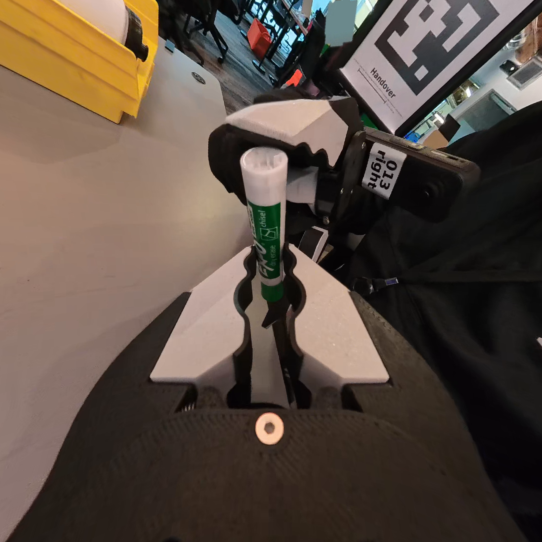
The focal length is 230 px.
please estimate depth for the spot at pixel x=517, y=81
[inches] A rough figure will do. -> About 149 in.
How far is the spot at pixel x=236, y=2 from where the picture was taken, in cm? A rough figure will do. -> About 235 cm.
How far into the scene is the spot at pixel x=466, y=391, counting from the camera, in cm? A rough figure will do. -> Its depth is about 24 cm.
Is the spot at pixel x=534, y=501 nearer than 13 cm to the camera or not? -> no
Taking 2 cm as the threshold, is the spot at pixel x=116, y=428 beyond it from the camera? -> yes
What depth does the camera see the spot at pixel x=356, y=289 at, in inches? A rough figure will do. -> About 13 in.
